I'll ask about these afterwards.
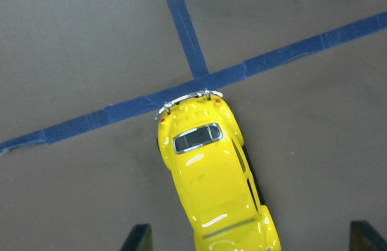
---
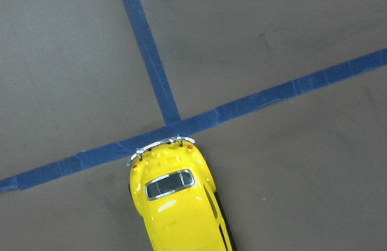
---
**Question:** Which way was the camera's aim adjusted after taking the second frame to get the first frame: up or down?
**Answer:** down

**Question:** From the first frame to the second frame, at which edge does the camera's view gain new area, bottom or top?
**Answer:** top

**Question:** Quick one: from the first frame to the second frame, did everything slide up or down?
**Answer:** down

